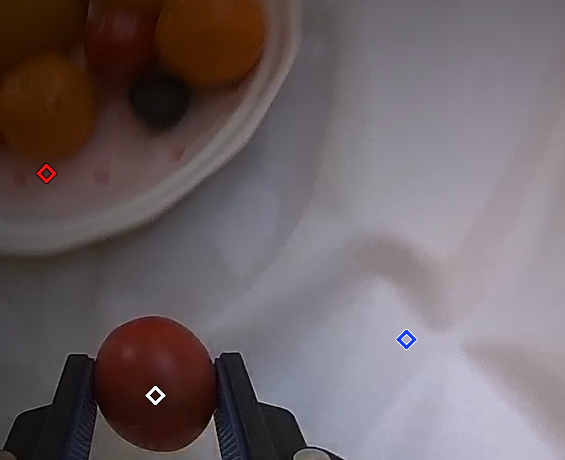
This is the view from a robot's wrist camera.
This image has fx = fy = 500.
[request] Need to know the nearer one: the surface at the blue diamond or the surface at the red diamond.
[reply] The surface at the blue diamond is closer.
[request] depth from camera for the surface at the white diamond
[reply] Estimated at 102 mm.
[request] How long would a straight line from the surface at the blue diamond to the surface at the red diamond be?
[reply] Approximately 154 mm.
